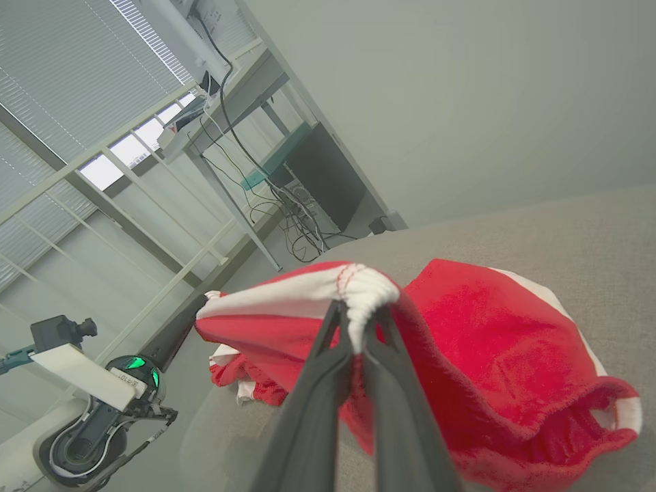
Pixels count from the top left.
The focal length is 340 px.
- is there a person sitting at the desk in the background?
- no, nobody is sitting there.
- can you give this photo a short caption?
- robot gripper holding red and white fabric
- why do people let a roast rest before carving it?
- resting helps the meat hold on to its juices when it's cut.
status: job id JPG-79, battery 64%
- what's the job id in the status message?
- JPG-79
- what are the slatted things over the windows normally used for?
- blocking or controlling sunlight
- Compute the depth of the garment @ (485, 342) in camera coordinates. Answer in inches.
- ~10.0 inches.
